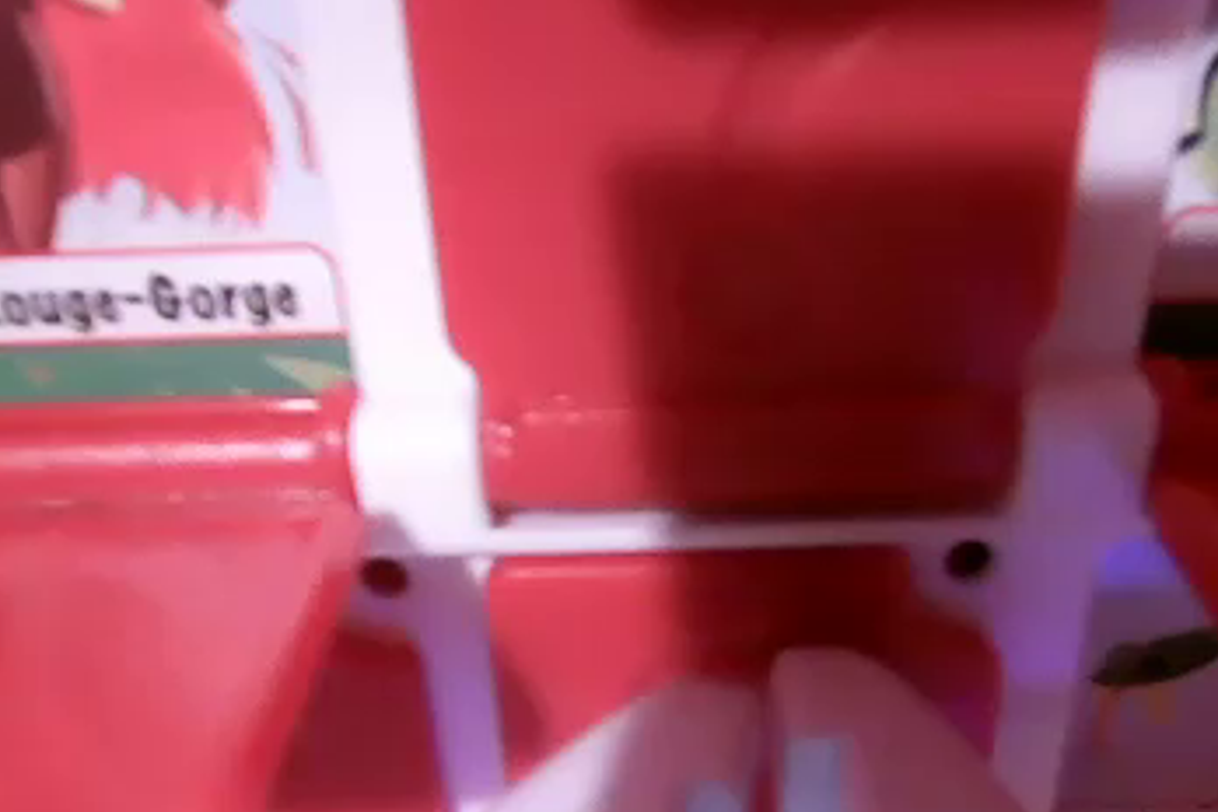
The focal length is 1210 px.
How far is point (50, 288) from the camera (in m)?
0.06
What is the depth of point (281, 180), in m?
0.06
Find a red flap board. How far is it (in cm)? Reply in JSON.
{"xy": [757, 36], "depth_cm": 5.0}
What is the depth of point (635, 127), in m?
0.05
